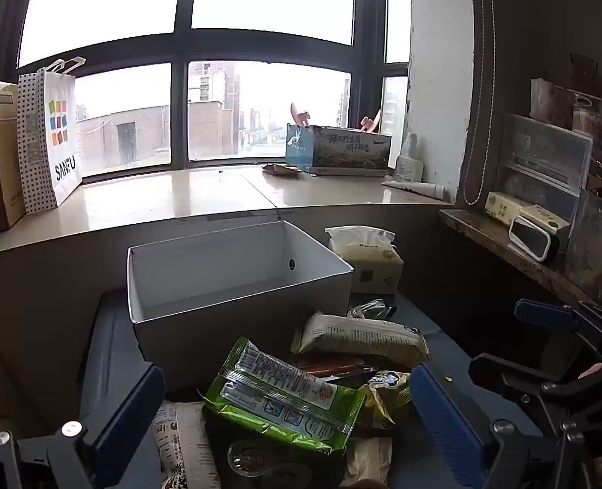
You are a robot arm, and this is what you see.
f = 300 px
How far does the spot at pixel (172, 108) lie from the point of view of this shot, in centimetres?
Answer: That's 90.2 centimetres.
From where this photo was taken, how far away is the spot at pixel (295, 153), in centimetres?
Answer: I'd estimate 101.9 centimetres.
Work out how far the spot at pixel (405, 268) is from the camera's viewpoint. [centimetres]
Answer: The camera is 81.8 centimetres from the spot at pixel (405, 268).
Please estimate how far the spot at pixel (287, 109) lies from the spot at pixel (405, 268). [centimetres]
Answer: I get 74.9 centimetres.
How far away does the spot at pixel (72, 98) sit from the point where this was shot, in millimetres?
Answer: About 695 millimetres from the camera.
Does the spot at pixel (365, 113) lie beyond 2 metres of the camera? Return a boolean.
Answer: False
